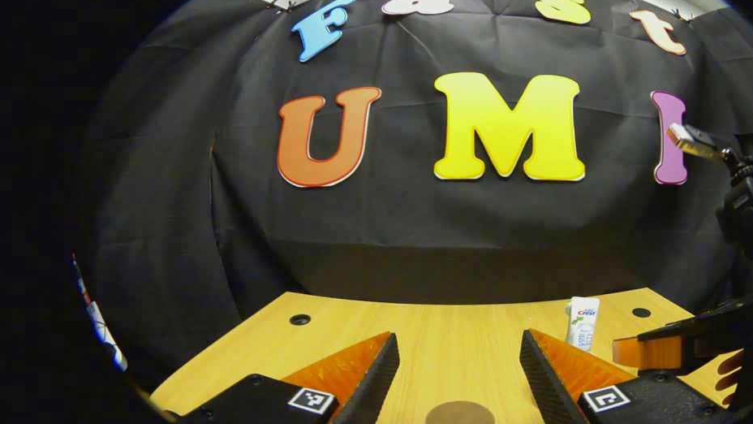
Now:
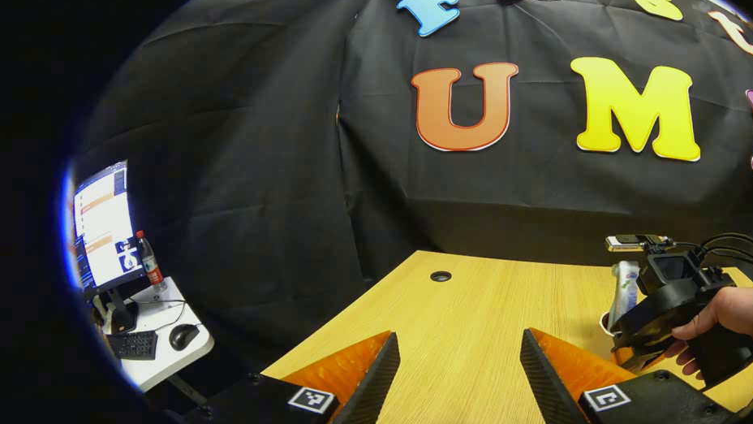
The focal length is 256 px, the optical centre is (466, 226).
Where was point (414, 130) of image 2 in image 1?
[275, 164]
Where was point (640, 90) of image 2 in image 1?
[512, 105]
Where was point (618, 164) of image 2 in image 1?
[483, 192]
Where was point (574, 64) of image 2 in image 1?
[438, 82]
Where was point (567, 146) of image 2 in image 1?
[424, 176]
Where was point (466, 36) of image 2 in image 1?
[340, 60]
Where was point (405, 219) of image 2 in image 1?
[271, 259]
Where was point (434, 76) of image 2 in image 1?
[300, 105]
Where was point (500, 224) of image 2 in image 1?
[354, 264]
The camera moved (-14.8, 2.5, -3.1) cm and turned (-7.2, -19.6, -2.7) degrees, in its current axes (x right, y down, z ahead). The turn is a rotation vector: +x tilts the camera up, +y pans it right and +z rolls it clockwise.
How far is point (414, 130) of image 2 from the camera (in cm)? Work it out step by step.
In image 1: (275, 164)
Lens distortion: too large to triangulate
Depth by eye ≈ 67.4 cm
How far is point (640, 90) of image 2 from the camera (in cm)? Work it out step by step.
In image 1: (512, 105)
Lens distortion: too large to triangulate
Depth by eye ≈ 45.9 cm
